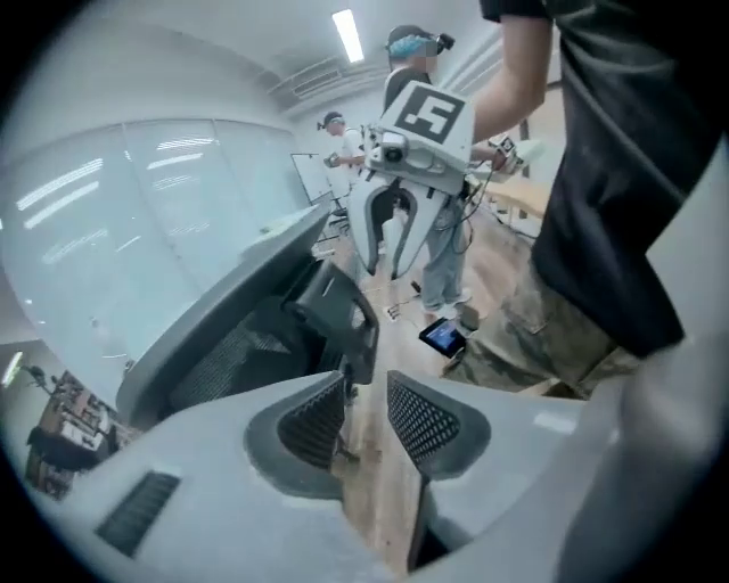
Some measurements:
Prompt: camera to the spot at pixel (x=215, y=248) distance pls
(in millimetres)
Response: Approx. 1352 mm

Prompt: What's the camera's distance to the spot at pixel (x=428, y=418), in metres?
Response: Approx. 0.067 m

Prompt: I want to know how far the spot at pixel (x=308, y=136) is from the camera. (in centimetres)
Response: Approx. 289.8 cm

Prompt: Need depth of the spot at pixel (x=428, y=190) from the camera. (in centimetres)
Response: Approx. 15.6 cm

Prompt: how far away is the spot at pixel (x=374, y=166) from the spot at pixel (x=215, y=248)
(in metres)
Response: Approx. 1.909 m

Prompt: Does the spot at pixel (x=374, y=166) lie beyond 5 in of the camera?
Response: Yes

